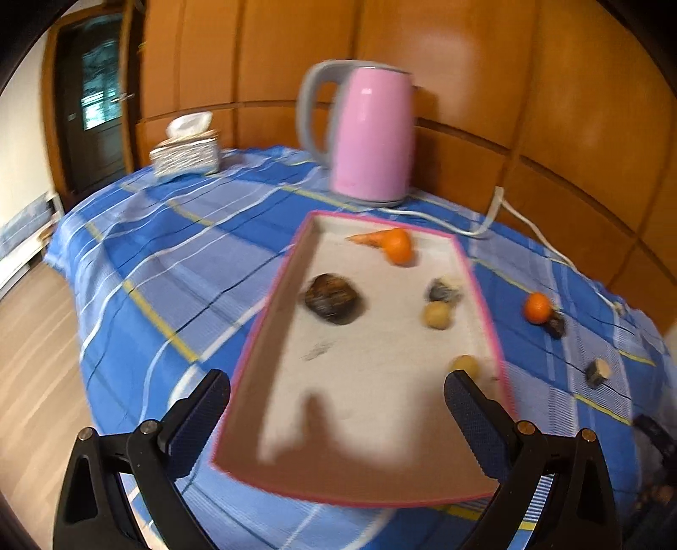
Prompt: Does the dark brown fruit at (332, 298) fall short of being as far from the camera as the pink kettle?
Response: yes

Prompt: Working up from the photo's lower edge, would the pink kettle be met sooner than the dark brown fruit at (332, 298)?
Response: no

